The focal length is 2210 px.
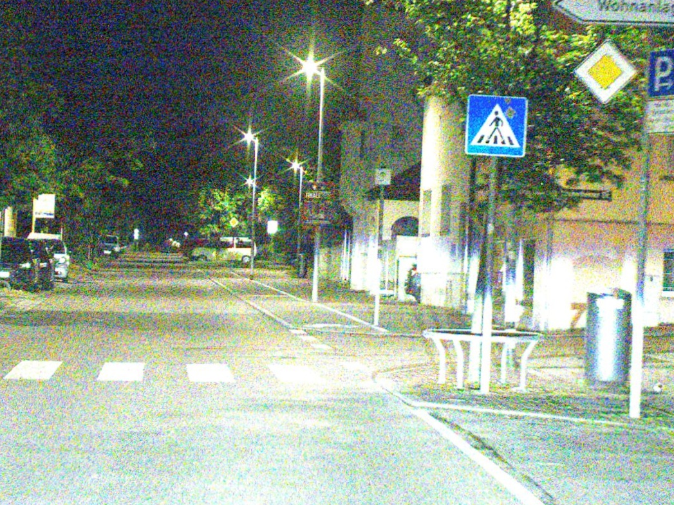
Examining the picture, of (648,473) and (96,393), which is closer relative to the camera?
(648,473)

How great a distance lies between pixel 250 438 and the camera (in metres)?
17.2

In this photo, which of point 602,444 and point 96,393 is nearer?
point 602,444

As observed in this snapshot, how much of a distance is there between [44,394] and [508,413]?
4.69 m

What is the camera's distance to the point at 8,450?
15.7 meters

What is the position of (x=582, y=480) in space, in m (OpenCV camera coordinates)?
(1.64, 1.51, 14.72)

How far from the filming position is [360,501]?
519 inches

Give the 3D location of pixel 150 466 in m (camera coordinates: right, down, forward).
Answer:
(-1.27, 1.45, 15.00)

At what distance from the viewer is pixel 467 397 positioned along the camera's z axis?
21.5 meters

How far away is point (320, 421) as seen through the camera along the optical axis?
18.8m

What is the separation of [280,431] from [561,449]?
7.91ft

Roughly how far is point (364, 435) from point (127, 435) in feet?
6.24

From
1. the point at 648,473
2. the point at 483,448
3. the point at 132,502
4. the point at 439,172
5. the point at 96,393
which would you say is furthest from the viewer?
the point at 439,172

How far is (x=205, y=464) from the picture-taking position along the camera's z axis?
15.1 meters

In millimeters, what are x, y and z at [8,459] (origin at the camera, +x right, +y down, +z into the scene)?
(-2258, 1413, 15155)

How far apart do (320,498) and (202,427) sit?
184 inches

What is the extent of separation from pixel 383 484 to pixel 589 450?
321 centimetres

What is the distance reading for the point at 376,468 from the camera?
15.2 meters

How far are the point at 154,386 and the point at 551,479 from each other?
8.76 m

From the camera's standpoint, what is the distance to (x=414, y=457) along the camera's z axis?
15917mm

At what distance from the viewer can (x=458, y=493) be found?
44.9 feet

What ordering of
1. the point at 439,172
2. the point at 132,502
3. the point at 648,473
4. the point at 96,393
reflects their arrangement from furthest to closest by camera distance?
the point at 439,172
the point at 96,393
the point at 648,473
the point at 132,502

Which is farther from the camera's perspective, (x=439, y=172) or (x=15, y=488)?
(x=439, y=172)
